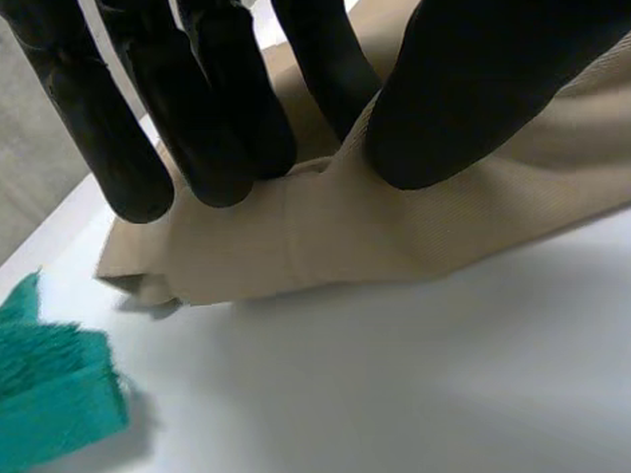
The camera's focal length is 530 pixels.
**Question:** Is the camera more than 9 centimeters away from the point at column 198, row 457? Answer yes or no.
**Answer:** yes

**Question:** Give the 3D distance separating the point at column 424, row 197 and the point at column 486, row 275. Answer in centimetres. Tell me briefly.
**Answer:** Roughly 2.3 centimeters.

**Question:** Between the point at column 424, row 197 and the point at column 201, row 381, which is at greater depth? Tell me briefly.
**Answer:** The point at column 201, row 381.

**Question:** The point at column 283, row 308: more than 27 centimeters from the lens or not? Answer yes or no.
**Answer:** no

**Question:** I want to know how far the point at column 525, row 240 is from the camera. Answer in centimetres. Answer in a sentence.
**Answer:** The depth is 12.8 centimeters.

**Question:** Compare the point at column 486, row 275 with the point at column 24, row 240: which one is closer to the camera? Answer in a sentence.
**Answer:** The closer one is the point at column 486, row 275.

